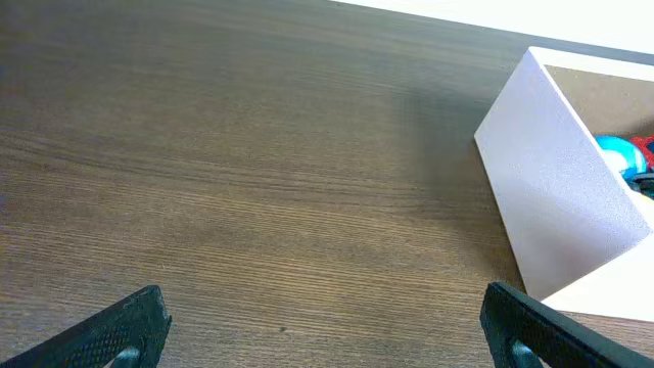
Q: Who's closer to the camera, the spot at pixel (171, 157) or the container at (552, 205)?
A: The container at (552, 205) is closest.
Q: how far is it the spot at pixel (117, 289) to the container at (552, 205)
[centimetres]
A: Close to 29.6cm.
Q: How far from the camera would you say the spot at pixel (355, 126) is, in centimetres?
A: The camera is 34.5cm from the spot at pixel (355, 126).
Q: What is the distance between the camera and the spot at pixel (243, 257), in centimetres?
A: It's roughly 23.6cm from the lens.
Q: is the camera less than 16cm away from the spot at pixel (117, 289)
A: no
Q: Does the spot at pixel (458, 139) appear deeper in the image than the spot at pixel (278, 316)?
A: yes
